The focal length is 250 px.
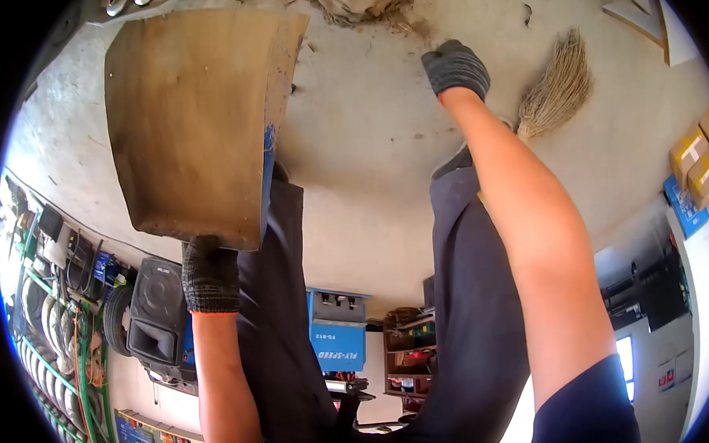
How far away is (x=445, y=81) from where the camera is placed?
0.285m

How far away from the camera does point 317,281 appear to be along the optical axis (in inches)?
54.09

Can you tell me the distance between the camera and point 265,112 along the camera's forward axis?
201 millimetres

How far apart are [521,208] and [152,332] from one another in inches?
67.47

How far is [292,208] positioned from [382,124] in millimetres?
267

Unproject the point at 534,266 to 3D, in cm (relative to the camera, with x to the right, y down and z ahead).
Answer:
(16.1, 3.9, 17.4)

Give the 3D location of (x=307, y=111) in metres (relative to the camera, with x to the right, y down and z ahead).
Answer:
(-0.101, -0.228, 0.466)

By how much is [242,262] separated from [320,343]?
111.8 cm

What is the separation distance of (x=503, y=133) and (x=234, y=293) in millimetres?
396

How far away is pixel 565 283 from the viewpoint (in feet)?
0.468

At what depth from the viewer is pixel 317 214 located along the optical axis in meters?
0.781

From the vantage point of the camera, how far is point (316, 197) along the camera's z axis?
70.9cm

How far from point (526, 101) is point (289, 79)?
0.470 meters

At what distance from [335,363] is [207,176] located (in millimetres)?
1403

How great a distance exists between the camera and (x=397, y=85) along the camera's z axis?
1.347ft

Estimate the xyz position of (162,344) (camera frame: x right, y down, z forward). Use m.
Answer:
(-1.133, 0.678, 0.947)

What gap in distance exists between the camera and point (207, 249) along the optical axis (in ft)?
0.922

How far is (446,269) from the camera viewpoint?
0.436 metres
